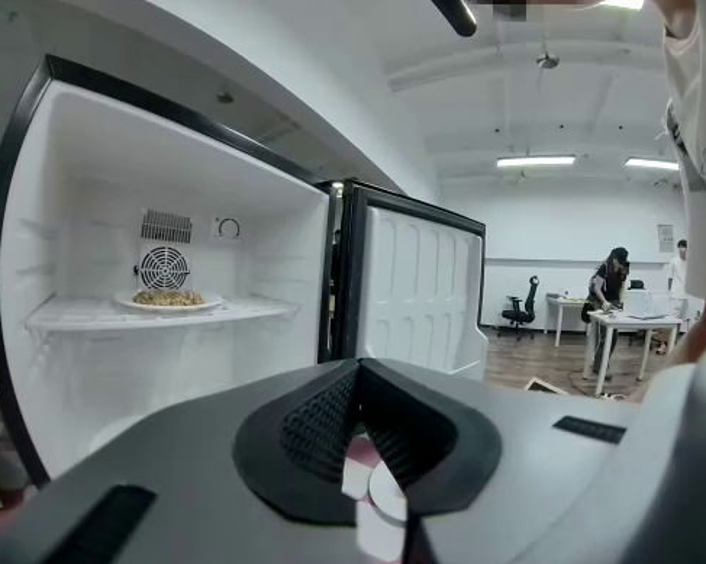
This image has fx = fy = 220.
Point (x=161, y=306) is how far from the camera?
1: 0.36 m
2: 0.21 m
2: 0.21 m

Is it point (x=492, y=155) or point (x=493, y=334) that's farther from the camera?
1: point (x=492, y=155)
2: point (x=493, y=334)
2: point (x=493, y=334)

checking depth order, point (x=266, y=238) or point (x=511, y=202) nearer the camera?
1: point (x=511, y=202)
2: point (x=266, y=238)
2: point (x=266, y=238)

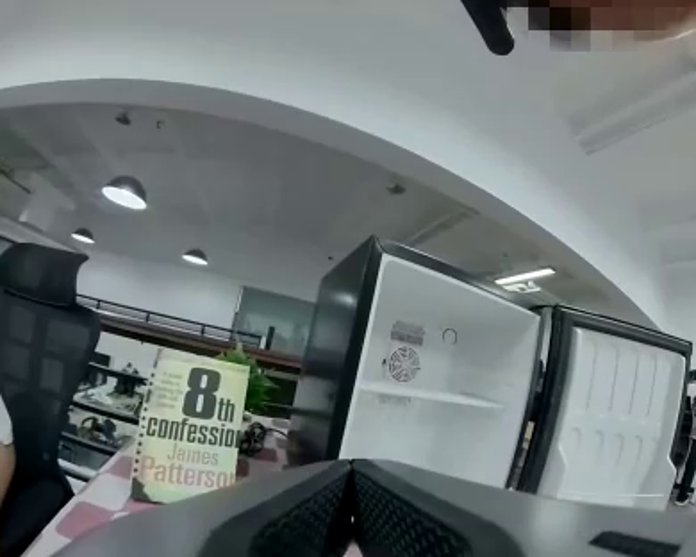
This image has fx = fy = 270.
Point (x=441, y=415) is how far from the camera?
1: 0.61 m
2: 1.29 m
1: 0.61 m

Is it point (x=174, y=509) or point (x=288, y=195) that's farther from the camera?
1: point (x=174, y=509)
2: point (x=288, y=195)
2: point (x=288, y=195)

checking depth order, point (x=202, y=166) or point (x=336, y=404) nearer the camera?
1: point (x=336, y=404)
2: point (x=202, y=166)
1: point (x=336, y=404)

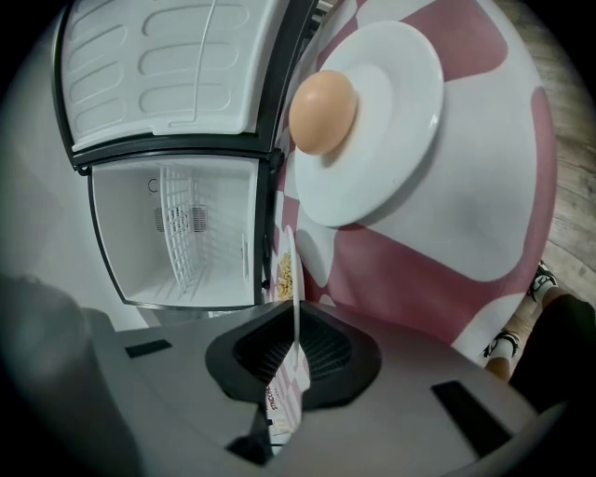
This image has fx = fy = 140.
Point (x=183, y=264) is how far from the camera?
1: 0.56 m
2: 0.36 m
2: 0.36 m

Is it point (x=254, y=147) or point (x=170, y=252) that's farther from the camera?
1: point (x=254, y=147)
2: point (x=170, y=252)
2: point (x=170, y=252)

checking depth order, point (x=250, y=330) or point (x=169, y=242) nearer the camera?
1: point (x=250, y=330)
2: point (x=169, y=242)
1: point (x=250, y=330)

